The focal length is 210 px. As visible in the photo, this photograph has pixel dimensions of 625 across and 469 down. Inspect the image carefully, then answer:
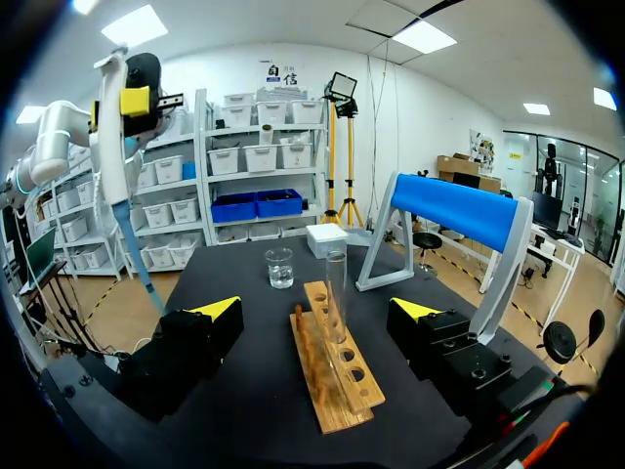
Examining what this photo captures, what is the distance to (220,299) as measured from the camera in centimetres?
43.0

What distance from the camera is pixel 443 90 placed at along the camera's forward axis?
2507 millimetres

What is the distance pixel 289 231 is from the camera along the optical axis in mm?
2206

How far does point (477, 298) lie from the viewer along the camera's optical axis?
1341 millimetres

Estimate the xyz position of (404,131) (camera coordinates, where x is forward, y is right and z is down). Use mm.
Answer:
(2559, 1274, -1413)

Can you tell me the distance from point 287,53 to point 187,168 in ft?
5.94

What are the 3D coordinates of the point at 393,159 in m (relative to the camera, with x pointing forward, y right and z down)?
(2.639, 1.066, -0.968)

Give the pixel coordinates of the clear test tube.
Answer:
[336, 288]

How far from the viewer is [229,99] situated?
4.964 feet

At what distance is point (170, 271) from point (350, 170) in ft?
7.47

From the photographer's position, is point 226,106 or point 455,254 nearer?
point 226,106

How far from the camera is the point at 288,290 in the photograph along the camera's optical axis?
47.3 centimetres

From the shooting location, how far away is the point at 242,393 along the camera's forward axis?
21.5cm

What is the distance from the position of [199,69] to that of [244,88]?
0.68m

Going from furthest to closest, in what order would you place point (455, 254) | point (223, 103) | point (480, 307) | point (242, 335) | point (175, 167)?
point (455, 254) > point (223, 103) > point (175, 167) > point (242, 335) > point (480, 307)

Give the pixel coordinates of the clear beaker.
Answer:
[279, 267]

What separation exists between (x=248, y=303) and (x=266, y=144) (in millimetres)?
1505

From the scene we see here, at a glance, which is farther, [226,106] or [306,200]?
[306,200]

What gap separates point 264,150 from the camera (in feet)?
5.26
